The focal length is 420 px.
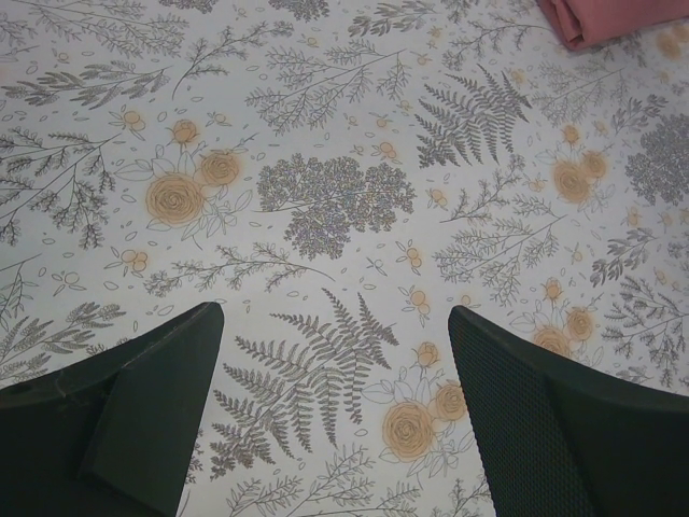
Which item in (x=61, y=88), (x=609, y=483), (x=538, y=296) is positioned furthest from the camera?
(x=538, y=296)

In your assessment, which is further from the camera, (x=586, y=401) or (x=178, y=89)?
(x=178, y=89)

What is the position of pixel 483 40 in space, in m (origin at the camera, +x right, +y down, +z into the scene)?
(0.153, -0.229, 0.432)

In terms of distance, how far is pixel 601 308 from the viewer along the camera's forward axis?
382 mm

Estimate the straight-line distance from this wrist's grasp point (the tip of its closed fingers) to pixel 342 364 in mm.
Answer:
165

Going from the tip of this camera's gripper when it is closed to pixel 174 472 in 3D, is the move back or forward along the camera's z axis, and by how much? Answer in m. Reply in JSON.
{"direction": "back", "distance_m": 0.040}

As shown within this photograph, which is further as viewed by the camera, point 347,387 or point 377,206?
point 377,206

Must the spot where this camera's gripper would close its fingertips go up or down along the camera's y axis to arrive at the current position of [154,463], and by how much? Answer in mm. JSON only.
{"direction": "down", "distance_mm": 29}

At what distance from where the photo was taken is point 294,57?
36.4 cm

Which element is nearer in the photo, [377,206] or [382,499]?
[382,499]

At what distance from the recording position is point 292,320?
303 millimetres

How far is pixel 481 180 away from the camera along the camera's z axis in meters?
0.38

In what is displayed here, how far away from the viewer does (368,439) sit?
29.6 cm

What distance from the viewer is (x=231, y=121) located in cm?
33.2

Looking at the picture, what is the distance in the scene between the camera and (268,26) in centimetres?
36.5

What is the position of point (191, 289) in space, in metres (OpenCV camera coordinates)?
(-0.100, 0.018, 0.290)

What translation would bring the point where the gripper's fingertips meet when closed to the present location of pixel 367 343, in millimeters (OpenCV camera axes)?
(25, 42, 164)

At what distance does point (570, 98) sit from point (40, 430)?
0.52 meters

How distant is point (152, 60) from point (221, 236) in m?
0.15

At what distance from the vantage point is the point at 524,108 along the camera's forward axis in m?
0.42

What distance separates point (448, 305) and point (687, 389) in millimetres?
250

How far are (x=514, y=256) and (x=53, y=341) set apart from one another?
35.5 centimetres

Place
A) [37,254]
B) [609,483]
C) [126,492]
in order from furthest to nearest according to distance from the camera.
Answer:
[37,254] → [126,492] → [609,483]

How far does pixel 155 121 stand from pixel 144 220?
3.13 inches

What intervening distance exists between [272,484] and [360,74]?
0.34m

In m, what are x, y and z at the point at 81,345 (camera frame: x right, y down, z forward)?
(-0.161, 0.052, 0.263)

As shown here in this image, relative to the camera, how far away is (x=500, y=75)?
425 millimetres
